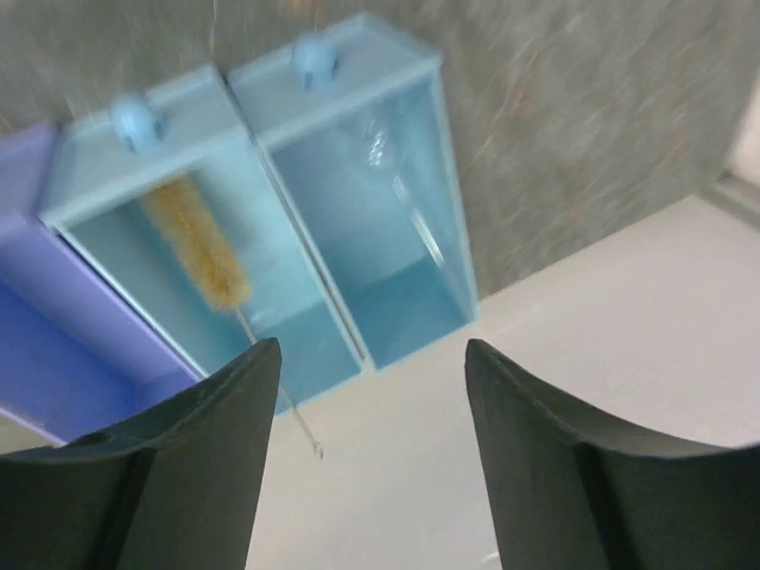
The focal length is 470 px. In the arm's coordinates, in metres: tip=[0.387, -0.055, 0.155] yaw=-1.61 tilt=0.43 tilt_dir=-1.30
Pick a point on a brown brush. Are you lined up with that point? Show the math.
Brown brush: at (175, 208)
Spot straight below the gripper: (303, 229)
Error right in the picture ~ -0.050 m
Error up in the picture ~ -0.005 m, ignoring height (the point only appears above the landing spot because of the viewpoint)
Picture right, in the arm's axes = (cos(yaw), sin(yaw)) = (cos(-1.61), sin(-1.61)) = (-0.039, -0.999)
Picture up, in the arm's axes = (-sin(yaw), cos(yaw)) = (0.999, -0.039)
Move = error right * picture right + error up * picture up = -0.050 * (-0.039, -0.999) + (-0.005) * (0.999, -0.039) = (-0.003, 0.050) m
Target = tip + move = (0.387, -0.055) + (-0.003, 0.050) = (0.384, -0.005) m
Distance to move = sqrt((-0.003)**2 + 0.050**2) = 0.050 m
Lined up (within 0.02 m)? 0.050 >= 0.02, so no
